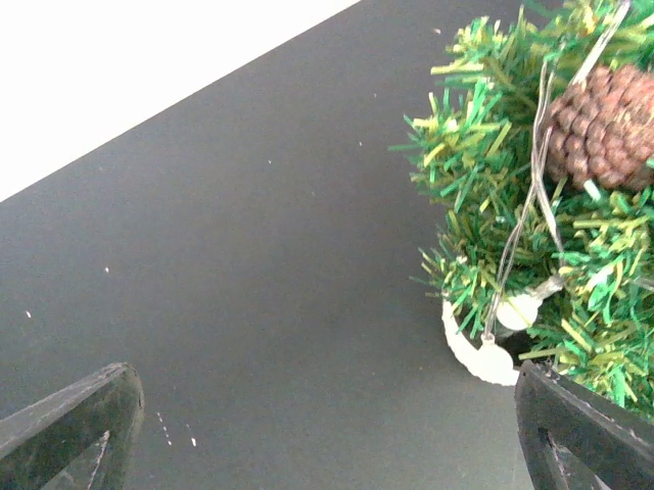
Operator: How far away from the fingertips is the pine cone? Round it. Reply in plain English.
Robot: Right now, the pine cone is 4 inches from the gripper tips.
